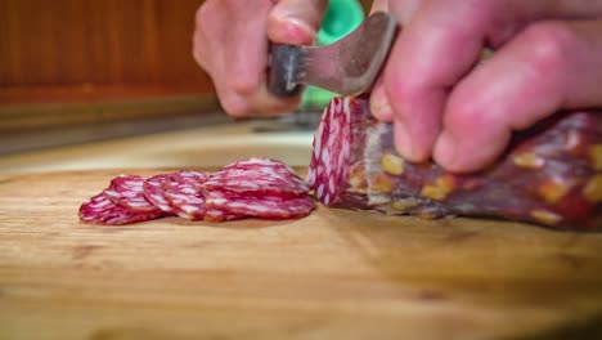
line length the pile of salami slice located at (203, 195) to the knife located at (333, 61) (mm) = 86
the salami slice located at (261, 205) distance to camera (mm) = 432
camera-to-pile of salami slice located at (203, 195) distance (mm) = 442
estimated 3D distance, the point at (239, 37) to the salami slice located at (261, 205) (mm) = 111
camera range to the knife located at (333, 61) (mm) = 434
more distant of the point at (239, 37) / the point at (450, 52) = point at (239, 37)
